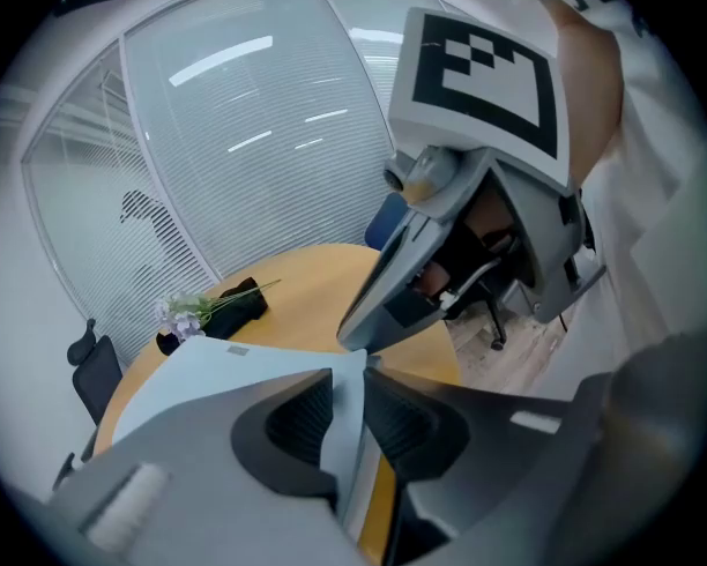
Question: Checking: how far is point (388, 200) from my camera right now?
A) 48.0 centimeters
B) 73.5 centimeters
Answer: B)

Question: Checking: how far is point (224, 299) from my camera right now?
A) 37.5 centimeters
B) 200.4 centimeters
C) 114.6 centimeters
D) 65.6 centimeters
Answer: A)

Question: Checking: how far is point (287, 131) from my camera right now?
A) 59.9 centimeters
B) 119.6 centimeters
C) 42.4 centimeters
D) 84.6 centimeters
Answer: A)

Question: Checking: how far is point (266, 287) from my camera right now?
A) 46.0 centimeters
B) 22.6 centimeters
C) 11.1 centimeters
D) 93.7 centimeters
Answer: A)

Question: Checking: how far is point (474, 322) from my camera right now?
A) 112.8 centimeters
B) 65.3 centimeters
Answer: A)

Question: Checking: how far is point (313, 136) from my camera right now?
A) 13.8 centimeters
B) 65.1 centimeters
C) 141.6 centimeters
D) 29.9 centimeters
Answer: B)

